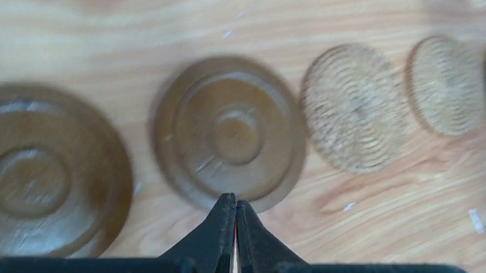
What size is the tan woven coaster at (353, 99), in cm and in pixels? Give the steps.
Physical size ~ 10.6 cm
Edges: (339, 46), (372, 171)
Size in the image = sqrt((372 - 339)**2 + (171 - 46)**2) = 129 px
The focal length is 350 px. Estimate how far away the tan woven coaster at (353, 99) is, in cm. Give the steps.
Distance = focal length * physical size / size in the image = 350 * 10.6 / 129 = 28.8 cm
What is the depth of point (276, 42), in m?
0.262
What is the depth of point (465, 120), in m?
0.329
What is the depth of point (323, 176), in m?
0.269
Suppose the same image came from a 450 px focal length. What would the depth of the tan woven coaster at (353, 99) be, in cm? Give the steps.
Distance = focal length * physical size / size in the image = 450 * 10.6 / 129 = 37.0 cm
